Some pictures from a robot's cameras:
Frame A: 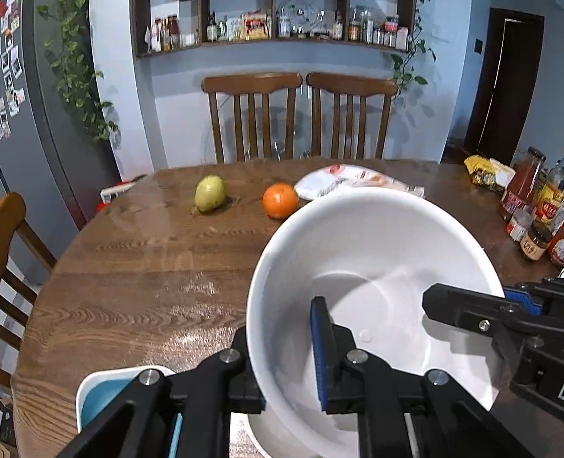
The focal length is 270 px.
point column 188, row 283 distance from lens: 0.354 metres
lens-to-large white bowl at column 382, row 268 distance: 0.137 metres
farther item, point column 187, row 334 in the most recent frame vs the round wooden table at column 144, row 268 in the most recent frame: the round wooden table at column 144, row 268 in the most recent frame
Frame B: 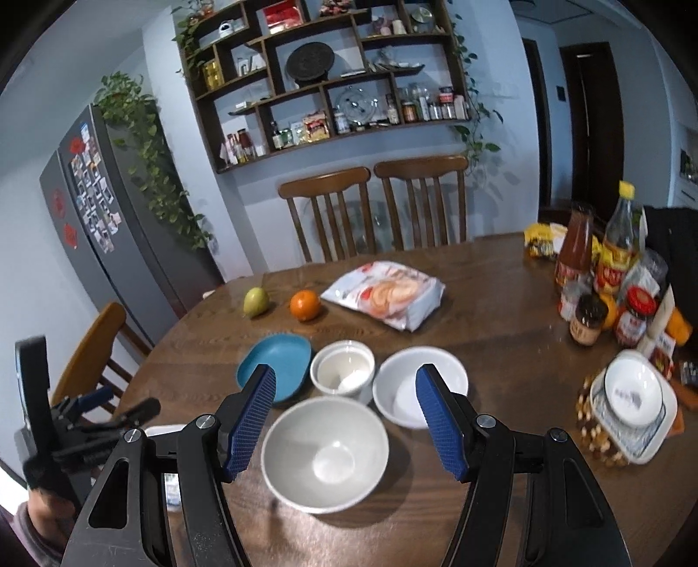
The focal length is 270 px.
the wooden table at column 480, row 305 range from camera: 0.455 metres
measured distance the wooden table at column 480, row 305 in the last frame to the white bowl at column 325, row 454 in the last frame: 0.365 metres
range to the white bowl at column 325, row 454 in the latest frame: 0.297 metres
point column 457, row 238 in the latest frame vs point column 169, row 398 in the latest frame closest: point column 169, row 398 in the latest frame
